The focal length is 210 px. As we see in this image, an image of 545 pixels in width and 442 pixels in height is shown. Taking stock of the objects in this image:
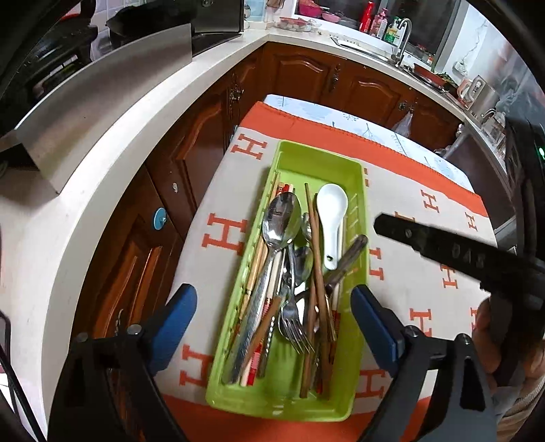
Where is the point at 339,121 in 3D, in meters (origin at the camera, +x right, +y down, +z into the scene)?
(0.152, -0.245, 0.405)

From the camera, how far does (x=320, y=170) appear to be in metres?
0.281

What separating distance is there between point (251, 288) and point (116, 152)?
194mm

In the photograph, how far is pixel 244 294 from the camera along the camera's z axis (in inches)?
7.55

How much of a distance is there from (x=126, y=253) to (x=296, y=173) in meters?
0.266

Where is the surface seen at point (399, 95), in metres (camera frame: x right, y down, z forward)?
(0.603, -0.643, 0.699)

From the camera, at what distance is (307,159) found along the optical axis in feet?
0.893

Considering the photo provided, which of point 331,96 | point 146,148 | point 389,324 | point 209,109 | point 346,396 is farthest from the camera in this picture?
point 331,96

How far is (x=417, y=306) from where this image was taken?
216 millimetres

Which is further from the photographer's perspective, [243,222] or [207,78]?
[207,78]

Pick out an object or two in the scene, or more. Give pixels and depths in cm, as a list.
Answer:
- green tray (357, 339): 15.6 cm
- white counter (112, 142): 15.8 cm
- big steel spoon (280, 217): 21.9 cm
- H-patterned tabletop (217, 203): 24.8 cm

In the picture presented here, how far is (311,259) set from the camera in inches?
8.32

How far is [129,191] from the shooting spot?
21.1 cm

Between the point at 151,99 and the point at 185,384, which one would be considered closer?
the point at 185,384

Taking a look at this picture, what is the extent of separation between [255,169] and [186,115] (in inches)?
6.69

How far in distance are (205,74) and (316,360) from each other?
428 mm

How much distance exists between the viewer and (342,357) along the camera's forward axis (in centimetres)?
16.2

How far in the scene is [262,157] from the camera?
0.971 feet
